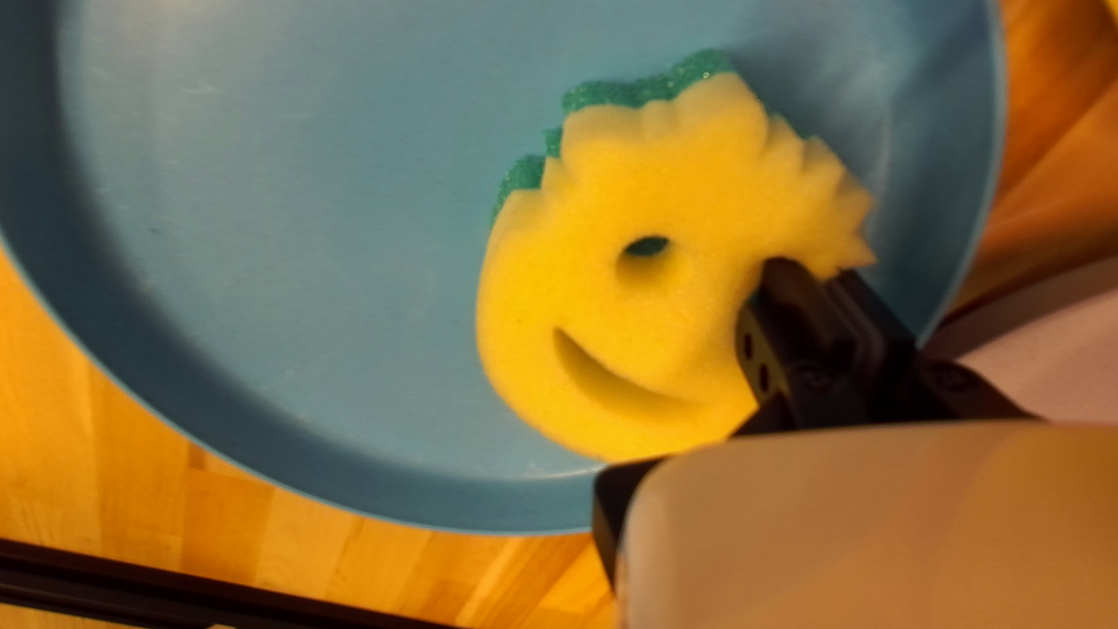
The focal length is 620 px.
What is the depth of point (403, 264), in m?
0.189
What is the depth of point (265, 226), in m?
0.181
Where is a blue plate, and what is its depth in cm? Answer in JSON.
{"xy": [262, 147], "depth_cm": 16.5}
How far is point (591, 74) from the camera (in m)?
0.153
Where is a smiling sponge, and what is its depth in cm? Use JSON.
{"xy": [677, 188], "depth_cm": 13.7}
